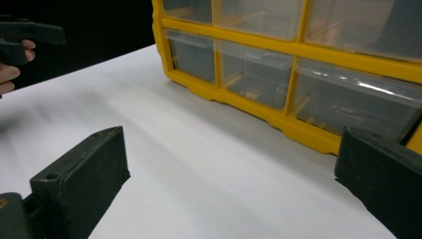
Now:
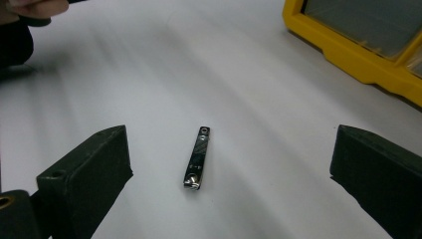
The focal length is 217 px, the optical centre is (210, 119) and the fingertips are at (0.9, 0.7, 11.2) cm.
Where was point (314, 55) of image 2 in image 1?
[185, 91]
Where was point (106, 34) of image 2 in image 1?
[46, 103]
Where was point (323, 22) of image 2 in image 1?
[185, 72]
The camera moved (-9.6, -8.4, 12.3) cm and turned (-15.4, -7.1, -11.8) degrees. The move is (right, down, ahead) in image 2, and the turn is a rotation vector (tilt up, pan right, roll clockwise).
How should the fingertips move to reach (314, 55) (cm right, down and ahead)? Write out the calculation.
Same point in image 1: (185, 91)
Lens distortion: small
Corrected for the turn = (185, 91) rotated by (15.4, 7.1, 11.8) degrees = (224, 27)
Shift in x = 224 − 314 = -90 px
Pixels from centre = 224 − 210 = 14 px
Depth = (focal length × move right − pixels from centre × move ahead) ÷ shift = (217 × (-9.6) − 14 × 12.3) ÷ (-90) = (-2083.2 − 172.2) ÷ (-90) = -2255.4 ÷ (-90) = 25.1 cm
Right of the camera = (x − centre x) × depth ÷ focal length = (314 − 210) × 25.1 ÷ 217 = 12.0 cm
Down from the camera = (y − centre y) × depth ÷ focal length = (55 − 119) × 25.1 ÷ 217 = -7.4 cm
From the fingertips = (right, down, depth) − fingertips = (12.0, -7.4, 25.1) − (0.9, 0.7, 11.2) = (11.1, -8.1, 13.9) cm
If I closed now, would that point be between the fingertips? no
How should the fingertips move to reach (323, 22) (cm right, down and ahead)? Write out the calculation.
Same point in image 1: (185, 72)
Lens distortion: small
Corrected for the turn = (185, 72) rotated by (15.4, 7.1, 11.8) degrees = (228, 4)
Shift in x = 228 − 323 = -95 px
Pixels from centre = 228 − 210 = 18 px
Depth = (focal length × move right − pixels from centre × move ahead) ÷ shift = (217 × (-9.6) − 18 × 12.3) ÷ (-95) = (-2083.2 − 221.4) ÷ (-95) = -2304.6 ÷ (-95) = 24.3 cm
Right of the camera ≈ 12.9 cm
Down from the camera ≈ -10.9 cm
From the fingertips = (right, down, depth) − fingertips = (12.9, -10.9, 24.3) − (0.9, 0.7, 11.2) = (12.0, -11.6, 13.1) cm
If I closed now, would that point be between the fingertips? no
